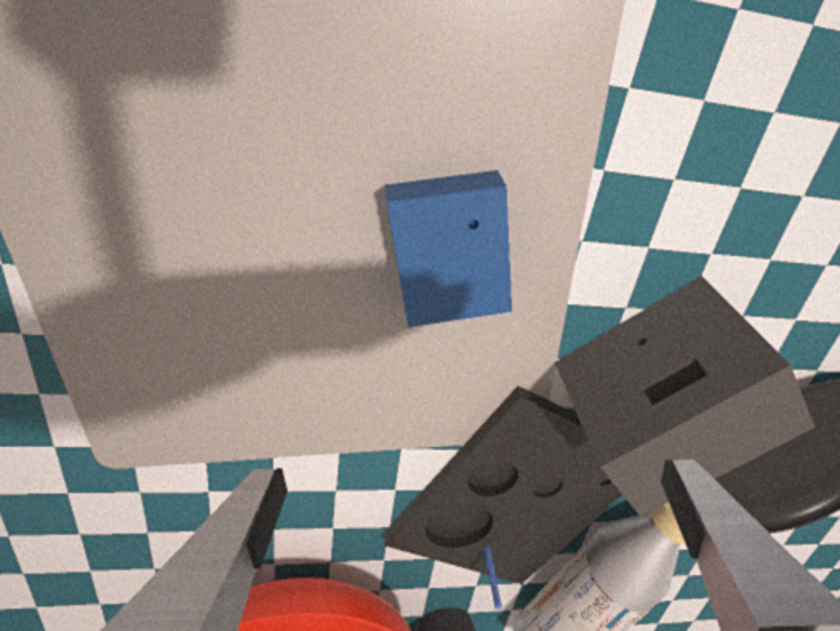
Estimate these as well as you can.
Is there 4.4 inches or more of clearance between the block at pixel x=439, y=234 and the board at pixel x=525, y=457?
No.
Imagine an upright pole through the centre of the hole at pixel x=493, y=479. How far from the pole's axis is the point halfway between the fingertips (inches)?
7.1
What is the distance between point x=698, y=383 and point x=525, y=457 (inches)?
5.0
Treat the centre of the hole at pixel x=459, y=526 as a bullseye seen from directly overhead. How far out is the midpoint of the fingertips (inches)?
8.7
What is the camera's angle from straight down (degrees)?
34
